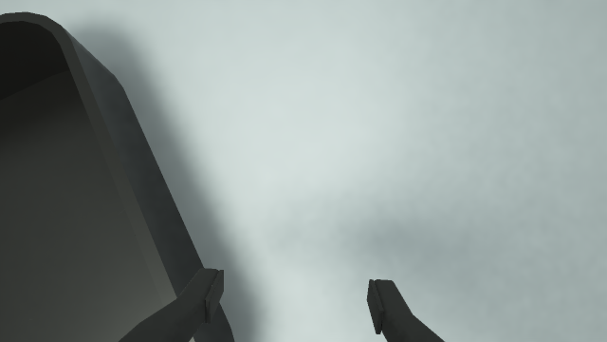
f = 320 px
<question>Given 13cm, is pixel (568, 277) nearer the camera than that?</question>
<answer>nope</answer>
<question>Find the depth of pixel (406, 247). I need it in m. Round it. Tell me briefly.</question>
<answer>Pixel (406, 247) has a depth from the camera of 0.20m.</answer>
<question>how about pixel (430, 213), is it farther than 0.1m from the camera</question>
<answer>yep</answer>
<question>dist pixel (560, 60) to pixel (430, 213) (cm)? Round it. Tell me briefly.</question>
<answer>The segment joining pixel (560, 60) and pixel (430, 213) has a length of 16cm.</answer>
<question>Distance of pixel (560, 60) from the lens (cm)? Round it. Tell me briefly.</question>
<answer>Pixel (560, 60) is at a depth of 24cm.</answer>
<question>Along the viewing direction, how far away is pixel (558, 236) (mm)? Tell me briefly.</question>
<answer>The range from the camera to pixel (558, 236) is 200mm.</answer>
